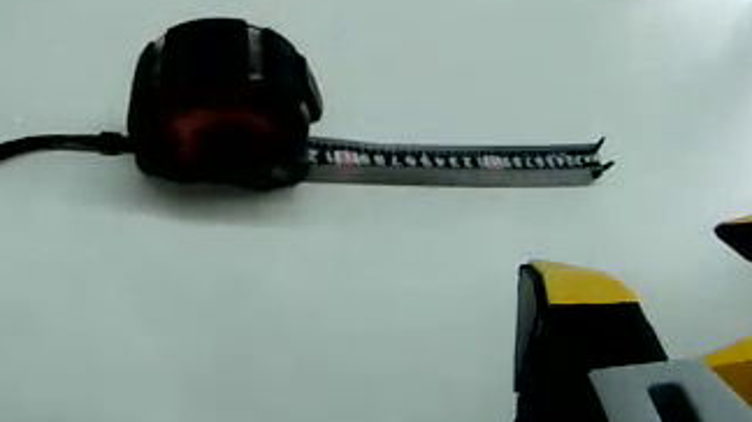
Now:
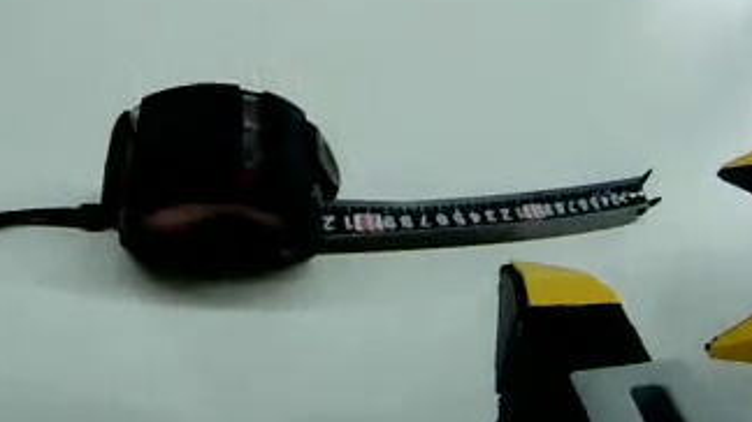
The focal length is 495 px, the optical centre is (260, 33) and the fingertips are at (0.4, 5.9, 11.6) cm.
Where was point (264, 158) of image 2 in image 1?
[265, 78]
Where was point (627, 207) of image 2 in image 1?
[582, 169]
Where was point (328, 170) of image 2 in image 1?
[314, 94]
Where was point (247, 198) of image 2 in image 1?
[252, 105]
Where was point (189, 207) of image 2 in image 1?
[205, 113]
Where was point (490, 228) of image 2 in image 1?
[454, 173]
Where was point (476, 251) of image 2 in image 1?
[442, 192]
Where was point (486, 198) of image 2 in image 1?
[450, 147]
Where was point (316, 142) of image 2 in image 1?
[305, 71]
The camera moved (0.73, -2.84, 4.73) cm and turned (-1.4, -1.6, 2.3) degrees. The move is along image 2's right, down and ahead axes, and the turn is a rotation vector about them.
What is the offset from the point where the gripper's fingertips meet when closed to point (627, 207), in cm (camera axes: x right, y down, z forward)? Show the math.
In image 1: (582, 169)
Lens distortion: too large to triangulate
Estimated depth: about 22.7 cm
Right of the camera: about 22.5 cm
Down from the camera: about 10.7 cm
Offset = (right, down, depth) - fingertips = (22.5, 10.7, 22.7) - (0.4, 5.9, 11.6) = (22.1, 4.8, 11.1) cm
Between the fingers? no
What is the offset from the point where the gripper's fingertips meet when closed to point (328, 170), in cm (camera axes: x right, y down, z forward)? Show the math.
In image 1: (314, 94)
Lens distortion: small
Without the rotation = (314, 94) rotated by (1.4, 1.6, -2.3) degrees = (330, 79)
Disparity in y = 79 - 170 = -91 px
Pixels from centre = 79 - 33 = 46 px
Depth = (focal length * move down - pixels from centre * move ahead) / disparity = (495 * (-2.84) - 46 * 4.73) / (-91) = (-1405.8 - 217.58) / (-91) = -1623.38 / (-91) = 17.8 cm
Right of the camera: about 2.5 cm
Down from the camera: about 5.1 cm
Offset = (right, down, depth) - fingertips = (2.5, 5.1, 17.8) - (0.4, 5.9, 11.6) = (2.1, -0.8, 6.2) cm
Between the fingers? no
